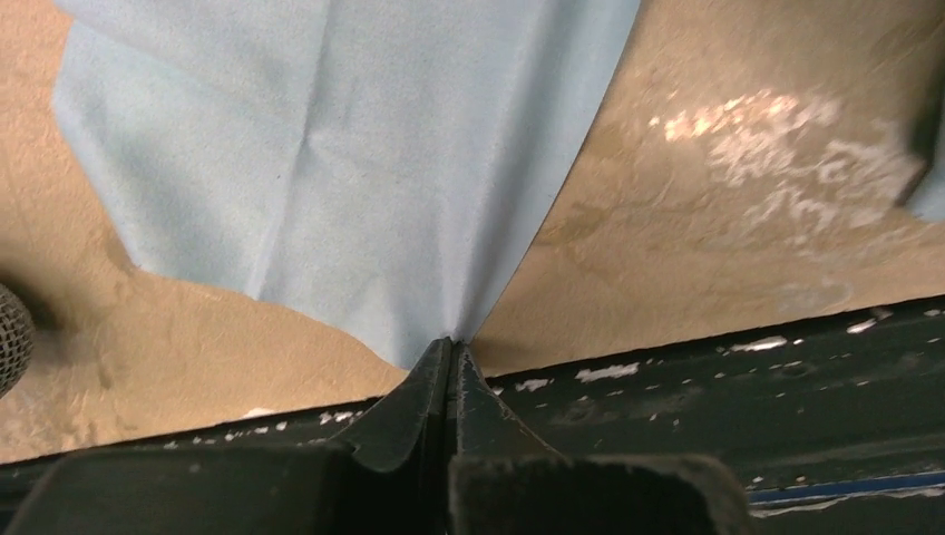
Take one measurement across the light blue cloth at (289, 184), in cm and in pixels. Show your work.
Physical size ≈ 13.1 cm
Endpoints: (93, 184), (562, 184)
Size in the image = 562 − 93 = 469 px
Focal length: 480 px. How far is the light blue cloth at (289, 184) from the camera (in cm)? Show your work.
Distance from the camera = focal length × physical size ÷ size in the image = 480 × 13.1 ÷ 469 = 13.4 cm
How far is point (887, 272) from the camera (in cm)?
12.4
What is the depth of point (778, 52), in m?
0.10
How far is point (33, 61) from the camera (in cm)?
12.3
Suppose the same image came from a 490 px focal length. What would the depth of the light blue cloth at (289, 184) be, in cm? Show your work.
Distance from the camera = focal length × physical size ÷ size in the image = 490 × 13.1 ÷ 469 = 13.7 cm
